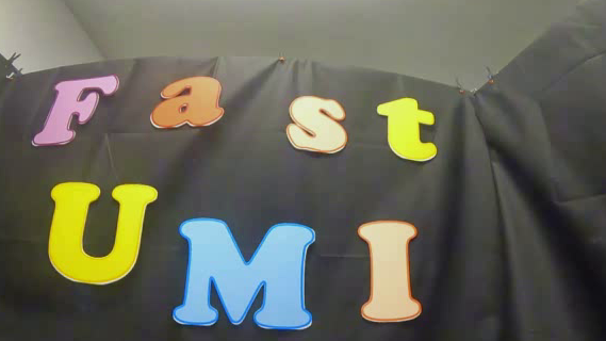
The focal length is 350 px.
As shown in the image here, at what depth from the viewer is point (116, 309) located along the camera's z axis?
706 mm

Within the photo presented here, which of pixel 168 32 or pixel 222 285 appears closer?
pixel 222 285

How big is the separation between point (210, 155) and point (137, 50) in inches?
91.25

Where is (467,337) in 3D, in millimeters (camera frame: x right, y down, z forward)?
(444, 458, 721)

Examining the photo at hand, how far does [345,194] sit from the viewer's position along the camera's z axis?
0.97 m

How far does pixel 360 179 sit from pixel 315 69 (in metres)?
0.57

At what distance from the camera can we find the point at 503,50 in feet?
7.48

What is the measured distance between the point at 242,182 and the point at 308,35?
2036 millimetres

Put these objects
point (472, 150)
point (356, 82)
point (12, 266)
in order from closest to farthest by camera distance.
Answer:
1. point (12, 266)
2. point (472, 150)
3. point (356, 82)

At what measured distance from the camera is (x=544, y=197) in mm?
797

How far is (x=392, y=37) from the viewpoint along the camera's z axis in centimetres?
243.8

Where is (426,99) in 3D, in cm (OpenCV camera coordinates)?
(48.7, -34.6, 129.9)

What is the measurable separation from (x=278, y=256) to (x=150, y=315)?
1.218 feet

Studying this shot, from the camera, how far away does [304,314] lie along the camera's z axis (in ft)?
2.50

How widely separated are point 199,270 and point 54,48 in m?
2.61

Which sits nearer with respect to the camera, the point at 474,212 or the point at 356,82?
the point at 474,212

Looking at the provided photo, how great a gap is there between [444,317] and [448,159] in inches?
23.29

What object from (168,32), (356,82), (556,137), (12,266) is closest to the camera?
(12,266)

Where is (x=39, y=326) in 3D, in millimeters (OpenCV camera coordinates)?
(-720, 422, 632)

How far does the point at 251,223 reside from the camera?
0.88 m

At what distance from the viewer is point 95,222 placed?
80.6 centimetres

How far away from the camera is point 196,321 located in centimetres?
72.3

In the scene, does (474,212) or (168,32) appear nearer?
(474,212)
